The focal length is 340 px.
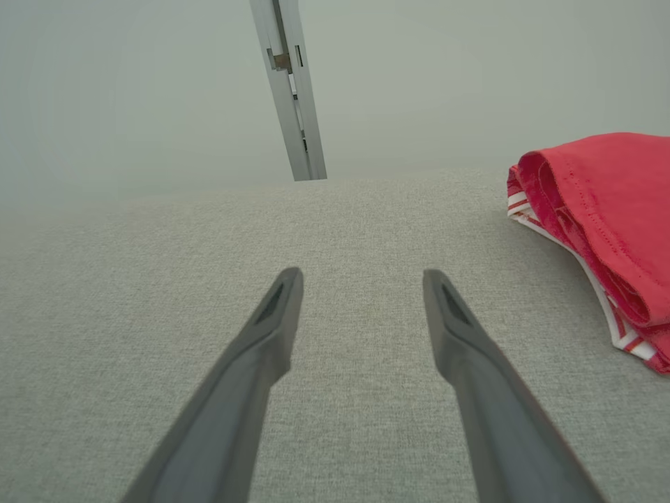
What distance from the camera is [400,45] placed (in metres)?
0.602

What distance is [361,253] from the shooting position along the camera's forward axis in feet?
0.935

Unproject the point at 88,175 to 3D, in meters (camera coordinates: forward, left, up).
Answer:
(0.816, 0.575, 0.179)

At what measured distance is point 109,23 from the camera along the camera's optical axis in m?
0.627

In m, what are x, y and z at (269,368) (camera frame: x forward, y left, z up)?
(0.081, 0.015, -0.027)

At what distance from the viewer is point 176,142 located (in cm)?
75.1

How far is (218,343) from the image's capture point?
0.759 feet

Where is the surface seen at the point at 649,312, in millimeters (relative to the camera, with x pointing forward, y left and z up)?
(162, -158, -31)

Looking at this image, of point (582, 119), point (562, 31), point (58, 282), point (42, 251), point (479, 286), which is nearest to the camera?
point (479, 286)

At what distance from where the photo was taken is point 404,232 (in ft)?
0.990

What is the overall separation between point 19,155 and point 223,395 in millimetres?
1051

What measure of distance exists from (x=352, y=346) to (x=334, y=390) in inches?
1.15

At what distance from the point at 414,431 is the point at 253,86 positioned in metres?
0.675

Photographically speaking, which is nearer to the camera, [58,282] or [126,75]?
[58,282]

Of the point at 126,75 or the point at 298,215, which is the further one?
the point at 126,75

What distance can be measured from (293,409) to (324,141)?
61.4 cm

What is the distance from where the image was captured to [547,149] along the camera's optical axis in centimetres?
22.4

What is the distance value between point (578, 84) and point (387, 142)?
1.193 feet

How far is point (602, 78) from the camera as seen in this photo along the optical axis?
1.934ft

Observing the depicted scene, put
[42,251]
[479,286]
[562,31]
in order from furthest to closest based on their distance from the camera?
1. [562,31]
2. [42,251]
3. [479,286]

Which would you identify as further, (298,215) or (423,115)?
(423,115)

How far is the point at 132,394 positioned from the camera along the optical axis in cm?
21.3

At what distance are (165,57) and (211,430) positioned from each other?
0.774m
